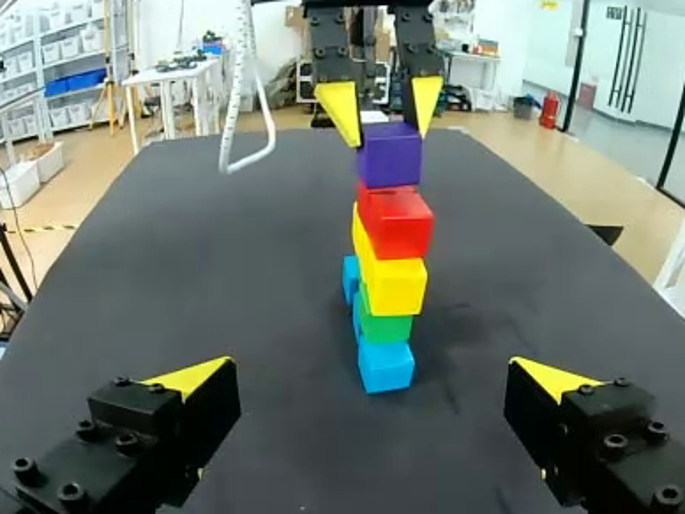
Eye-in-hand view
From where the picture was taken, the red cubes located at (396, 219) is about 20 cm away.
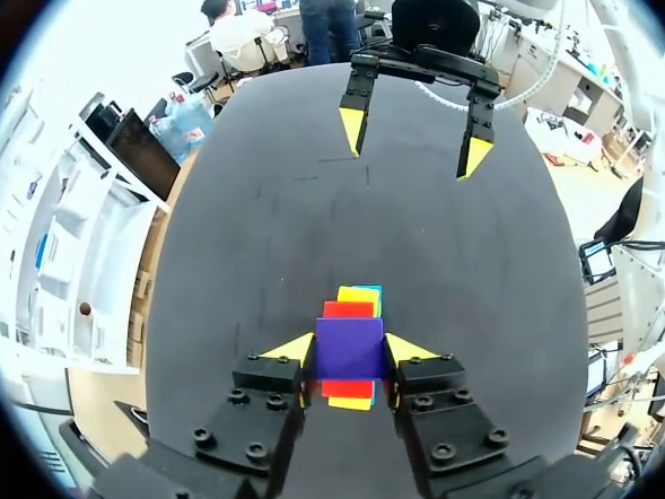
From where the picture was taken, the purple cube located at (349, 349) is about 10 cm away.
